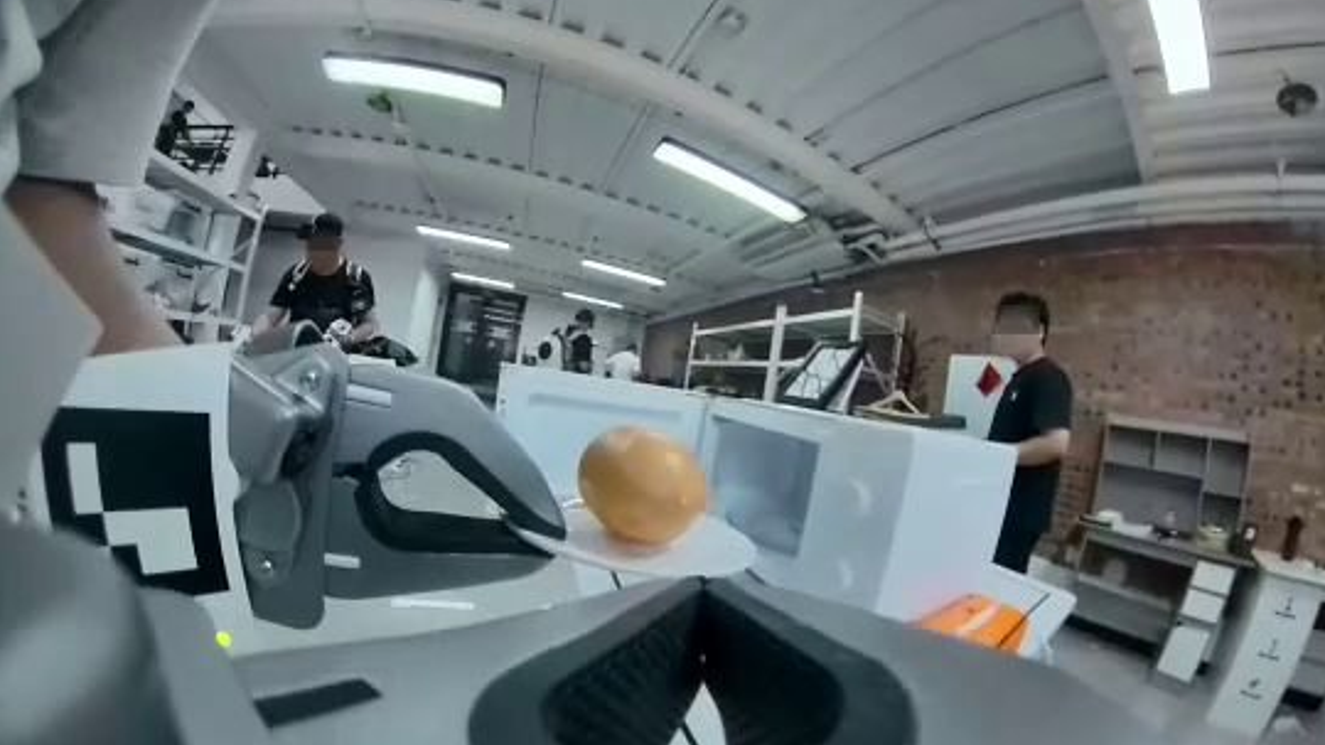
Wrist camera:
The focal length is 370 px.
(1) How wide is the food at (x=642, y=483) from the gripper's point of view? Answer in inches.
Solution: Around 2.1 inches
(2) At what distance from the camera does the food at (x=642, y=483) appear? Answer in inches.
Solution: Around 6.5 inches
